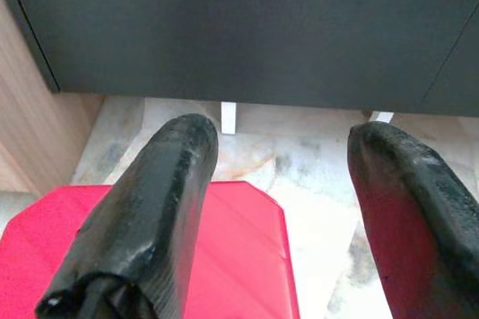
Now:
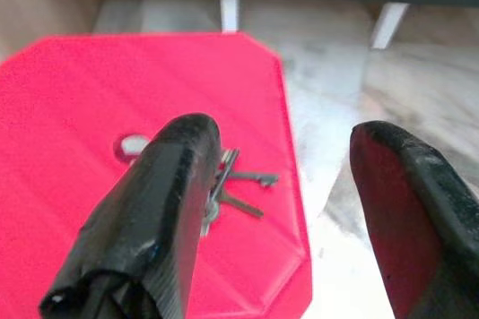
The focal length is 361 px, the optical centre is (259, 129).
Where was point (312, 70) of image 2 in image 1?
[308, 166]
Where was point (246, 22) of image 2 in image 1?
[243, 117]
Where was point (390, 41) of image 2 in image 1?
hidden
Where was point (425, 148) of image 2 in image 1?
on the gripper
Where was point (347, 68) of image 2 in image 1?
[342, 164]
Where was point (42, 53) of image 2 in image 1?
[53, 206]
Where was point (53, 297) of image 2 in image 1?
on the gripper
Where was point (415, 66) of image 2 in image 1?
hidden
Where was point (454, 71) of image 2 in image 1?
hidden
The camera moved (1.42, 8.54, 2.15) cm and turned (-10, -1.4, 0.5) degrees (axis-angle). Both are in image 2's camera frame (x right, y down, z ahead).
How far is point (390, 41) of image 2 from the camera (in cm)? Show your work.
In image 1: hidden, so can't triangulate
Estimated depth ≈ 100.2 cm
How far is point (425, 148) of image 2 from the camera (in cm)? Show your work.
In image 1: it moves with the camera, so can't triangulate
Estimated depth ≈ 7.4 cm
